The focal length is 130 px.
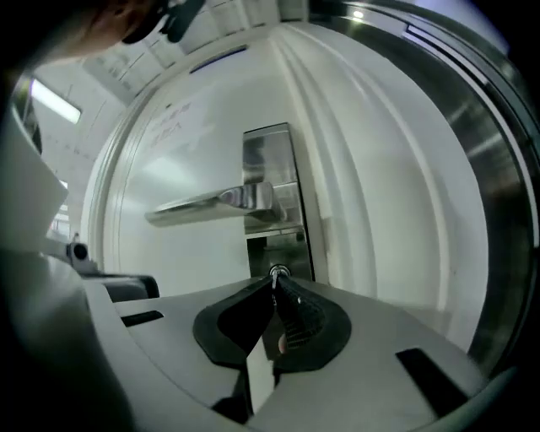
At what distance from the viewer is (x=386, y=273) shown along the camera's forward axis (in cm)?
7.9

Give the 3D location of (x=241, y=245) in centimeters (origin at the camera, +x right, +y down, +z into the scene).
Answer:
(-3.8, 3.8, 14.9)

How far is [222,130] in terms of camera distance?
195mm

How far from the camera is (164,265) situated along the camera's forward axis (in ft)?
0.56

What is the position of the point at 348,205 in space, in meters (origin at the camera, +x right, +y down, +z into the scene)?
(0.064, -0.008, 0.099)

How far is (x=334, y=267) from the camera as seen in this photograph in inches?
4.43

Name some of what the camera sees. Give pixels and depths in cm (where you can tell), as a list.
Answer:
- long bright ceiling light (54, 102)
- lock (285, 243): 12.6 cm
- key (278, 270): 12.1 cm

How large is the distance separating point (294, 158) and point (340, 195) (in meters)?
0.08

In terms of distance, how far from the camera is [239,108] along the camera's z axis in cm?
20.0

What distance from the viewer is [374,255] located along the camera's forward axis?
8.5 cm

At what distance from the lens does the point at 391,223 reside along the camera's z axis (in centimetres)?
8.2

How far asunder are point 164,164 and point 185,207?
0.761ft

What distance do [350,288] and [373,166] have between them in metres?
0.11

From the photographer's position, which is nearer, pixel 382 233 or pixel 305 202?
pixel 382 233

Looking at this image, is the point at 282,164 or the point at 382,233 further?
the point at 282,164

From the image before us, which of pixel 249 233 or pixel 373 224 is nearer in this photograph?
pixel 373 224

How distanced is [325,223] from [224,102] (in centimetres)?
31.4

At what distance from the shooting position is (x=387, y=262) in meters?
0.08
